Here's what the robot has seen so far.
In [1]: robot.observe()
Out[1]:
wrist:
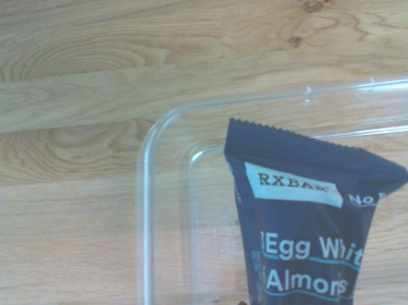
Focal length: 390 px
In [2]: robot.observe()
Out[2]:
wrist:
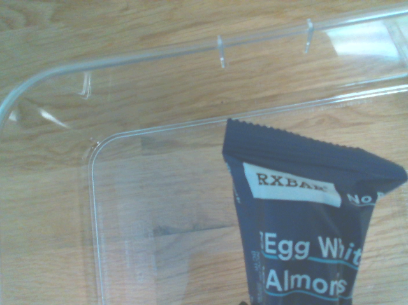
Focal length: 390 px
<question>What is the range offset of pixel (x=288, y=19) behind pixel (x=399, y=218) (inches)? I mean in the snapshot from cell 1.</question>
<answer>About 1.9 inches further away.</answer>
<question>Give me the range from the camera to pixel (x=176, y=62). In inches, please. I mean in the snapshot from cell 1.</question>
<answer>13.9 inches.</answer>
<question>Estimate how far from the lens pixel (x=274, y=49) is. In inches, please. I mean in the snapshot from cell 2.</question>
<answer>9.7 inches.</answer>
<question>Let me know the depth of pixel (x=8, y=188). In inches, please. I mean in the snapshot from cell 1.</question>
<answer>It's roughly 13.6 inches from the lens.</answer>
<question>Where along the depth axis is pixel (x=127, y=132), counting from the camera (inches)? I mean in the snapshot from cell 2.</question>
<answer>Approximately 9.8 inches.</answer>
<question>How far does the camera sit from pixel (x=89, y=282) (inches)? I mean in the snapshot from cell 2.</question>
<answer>Approximately 9.3 inches.</answer>
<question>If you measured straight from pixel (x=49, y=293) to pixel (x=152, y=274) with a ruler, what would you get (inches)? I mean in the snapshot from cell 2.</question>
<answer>Roughly 2.6 inches.</answer>
